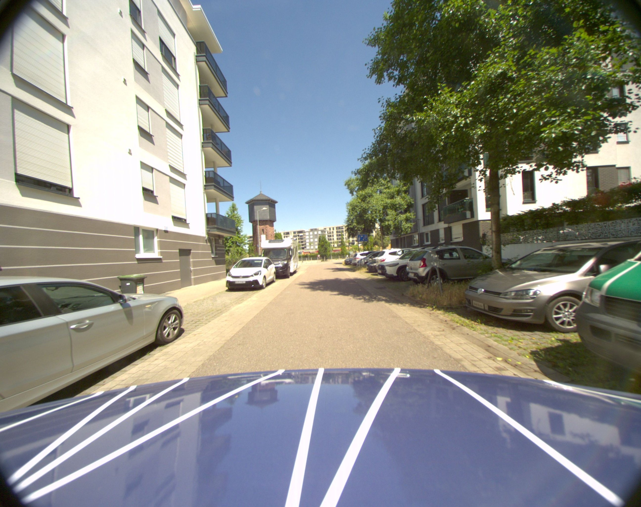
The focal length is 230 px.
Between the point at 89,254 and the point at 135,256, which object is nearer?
the point at 89,254

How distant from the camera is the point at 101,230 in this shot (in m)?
7.81

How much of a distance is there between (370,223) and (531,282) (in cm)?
1524

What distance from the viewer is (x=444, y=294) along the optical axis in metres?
7.12

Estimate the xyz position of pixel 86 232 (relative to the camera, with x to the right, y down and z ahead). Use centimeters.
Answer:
(-762, -77, 728)

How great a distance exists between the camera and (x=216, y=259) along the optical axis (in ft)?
52.8

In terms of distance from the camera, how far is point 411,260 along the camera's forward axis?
9625 millimetres

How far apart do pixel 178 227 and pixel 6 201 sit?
654 centimetres

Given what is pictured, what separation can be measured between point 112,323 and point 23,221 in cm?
583

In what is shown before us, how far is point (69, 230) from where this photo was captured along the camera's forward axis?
22.4 feet

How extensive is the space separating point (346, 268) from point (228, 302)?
16.6 metres

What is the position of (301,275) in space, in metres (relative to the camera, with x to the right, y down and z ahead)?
(-1.55, 1.55, 17.49)

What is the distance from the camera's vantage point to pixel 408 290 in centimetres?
934

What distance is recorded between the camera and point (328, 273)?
1858 cm

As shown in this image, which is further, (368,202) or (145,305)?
(368,202)

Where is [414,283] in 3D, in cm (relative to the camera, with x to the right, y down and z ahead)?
(406, 120, 990)

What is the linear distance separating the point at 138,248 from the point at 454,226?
20.1 m

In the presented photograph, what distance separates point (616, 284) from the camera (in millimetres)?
2558

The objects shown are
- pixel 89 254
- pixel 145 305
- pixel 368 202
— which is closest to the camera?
pixel 145 305

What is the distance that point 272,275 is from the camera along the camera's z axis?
12498 mm

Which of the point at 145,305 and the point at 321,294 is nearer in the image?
the point at 145,305

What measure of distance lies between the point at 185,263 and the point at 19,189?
716 cm

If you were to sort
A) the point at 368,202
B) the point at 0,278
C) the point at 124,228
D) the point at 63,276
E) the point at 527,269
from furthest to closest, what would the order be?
1. the point at 368,202
2. the point at 124,228
3. the point at 63,276
4. the point at 0,278
5. the point at 527,269
